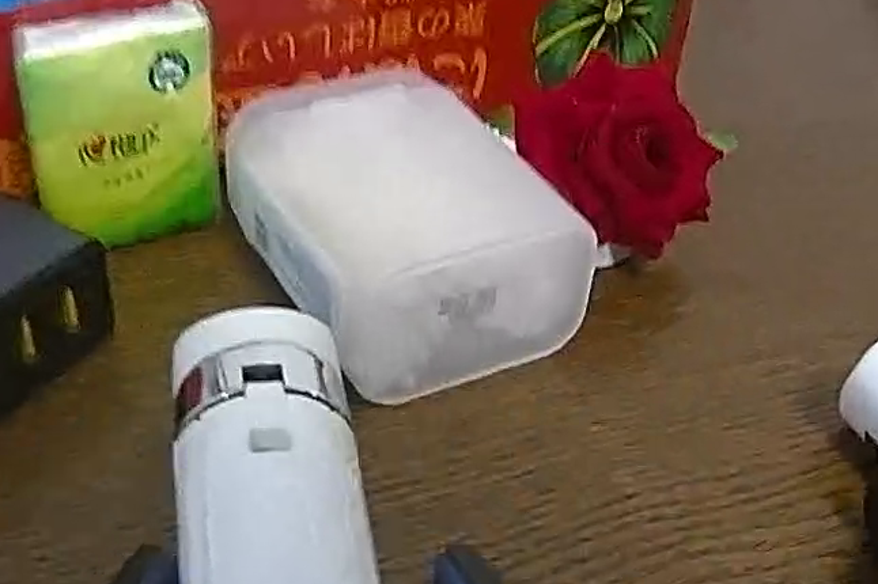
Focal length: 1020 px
Would the white cylinder at (279, 560) have to shift right in the image to move horizontally toward the green tissue pack?
A. no
B. yes
A. no
If pixel size alone were used to judge real size, would that method overestimate or underestimate the white cylinder at (279, 560) relative to the green tissue pack?
A. overestimate
B. underestimate
A. overestimate
Seen from the camera, does reaching the green tissue pack from its left put the hand between the white cylinder at (279, 560) and the green tissue pack?
A. no
B. yes
A. no
If the camera were focused on the green tissue pack, would switching to the white cylinder at (279, 560) mean focusing nearer?
A. no
B. yes
B. yes
